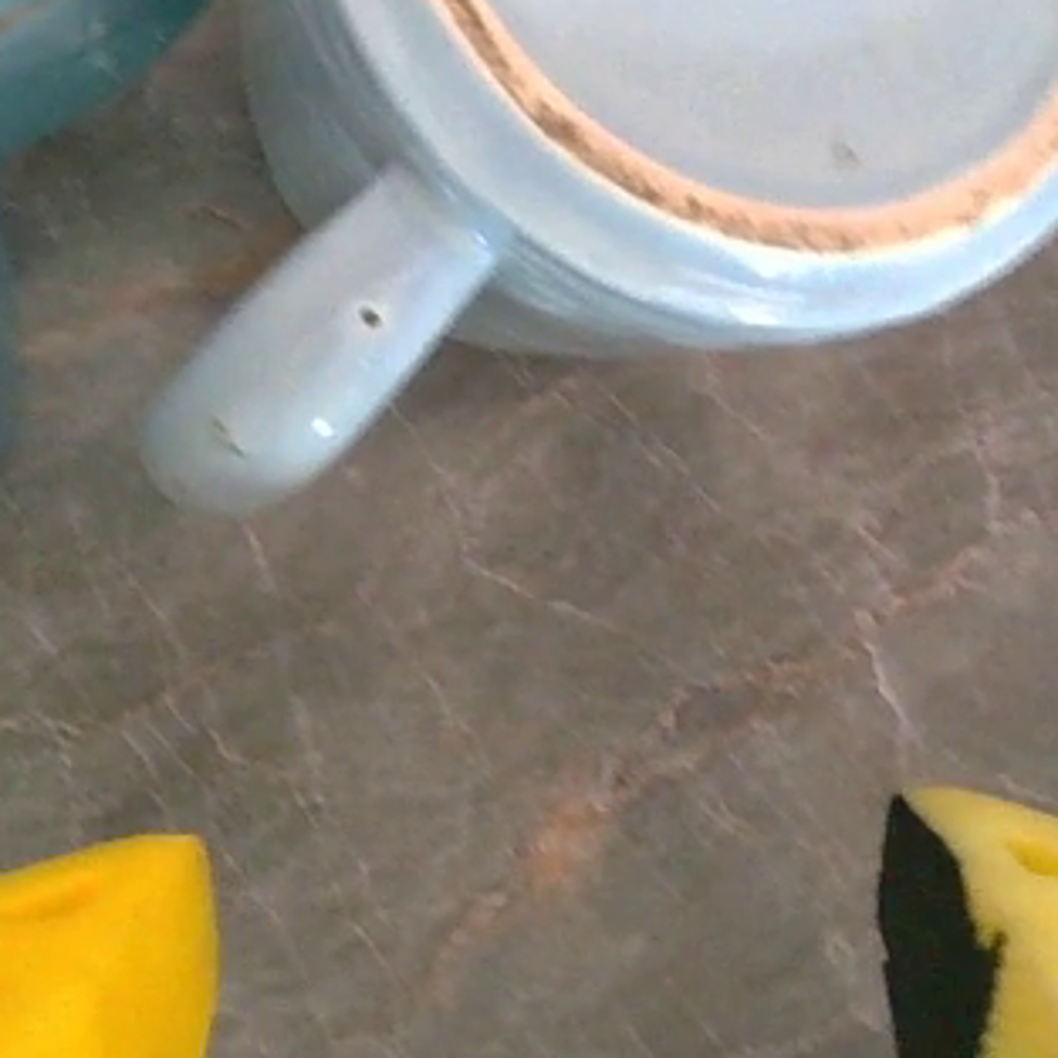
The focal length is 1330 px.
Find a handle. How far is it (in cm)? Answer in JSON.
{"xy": [336, 326], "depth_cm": 12.5}
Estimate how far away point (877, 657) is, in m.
0.225
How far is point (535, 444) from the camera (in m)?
0.209
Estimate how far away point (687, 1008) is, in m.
0.208
